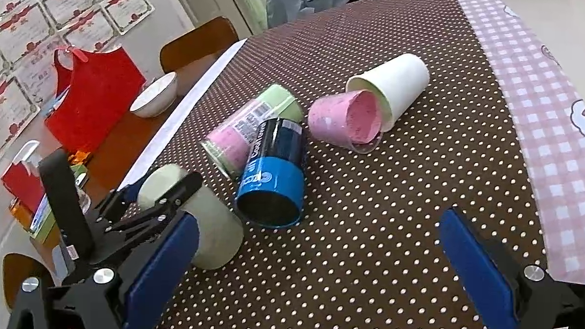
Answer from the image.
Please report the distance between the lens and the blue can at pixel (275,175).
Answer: About 28.0 cm from the camera.
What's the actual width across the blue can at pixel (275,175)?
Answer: Something like 6.1 cm.
